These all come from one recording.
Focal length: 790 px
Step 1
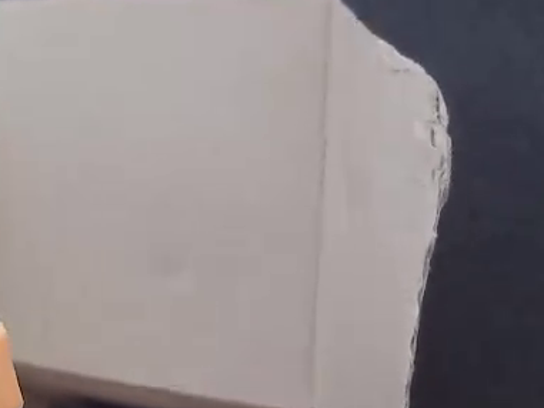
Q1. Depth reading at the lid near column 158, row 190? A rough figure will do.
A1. 25 cm.

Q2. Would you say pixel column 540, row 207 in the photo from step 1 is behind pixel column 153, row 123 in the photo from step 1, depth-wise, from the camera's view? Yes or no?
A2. Yes.

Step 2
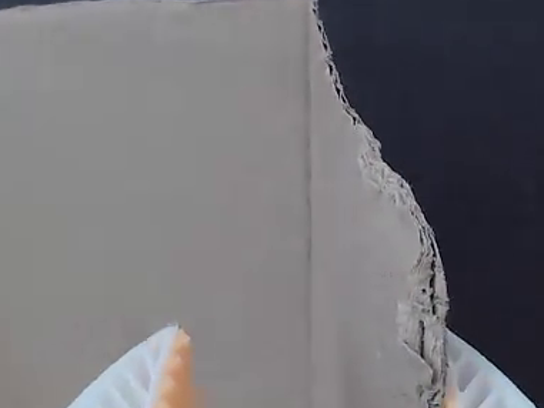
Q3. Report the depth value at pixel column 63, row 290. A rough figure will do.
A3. 20 cm.

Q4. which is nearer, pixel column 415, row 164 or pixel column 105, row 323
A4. Pixel column 105, row 323.

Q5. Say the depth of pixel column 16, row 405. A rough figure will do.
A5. 22 cm.

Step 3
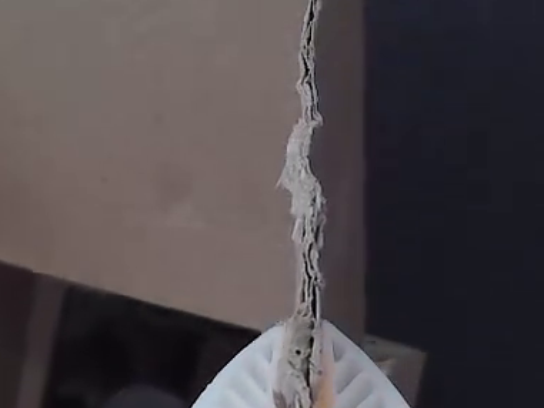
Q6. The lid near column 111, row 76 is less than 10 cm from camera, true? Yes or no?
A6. No.

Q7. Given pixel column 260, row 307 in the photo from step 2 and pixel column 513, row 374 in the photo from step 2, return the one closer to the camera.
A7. Pixel column 260, row 307 in the photo from step 2.

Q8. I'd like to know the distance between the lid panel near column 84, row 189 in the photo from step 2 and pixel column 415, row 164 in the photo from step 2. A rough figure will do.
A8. 15 cm.

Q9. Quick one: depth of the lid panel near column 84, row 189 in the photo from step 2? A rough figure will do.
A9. 19 cm.

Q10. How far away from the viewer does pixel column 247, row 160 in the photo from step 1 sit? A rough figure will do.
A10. 24 cm.

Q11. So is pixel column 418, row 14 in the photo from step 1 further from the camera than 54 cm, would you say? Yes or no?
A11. No.

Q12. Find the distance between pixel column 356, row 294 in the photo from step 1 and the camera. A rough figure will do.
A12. 19 cm.

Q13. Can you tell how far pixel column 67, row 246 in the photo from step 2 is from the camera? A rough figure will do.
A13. 20 cm.

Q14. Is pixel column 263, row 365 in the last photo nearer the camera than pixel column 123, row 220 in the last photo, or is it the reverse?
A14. Pixel column 263, row 365 in the last photo.

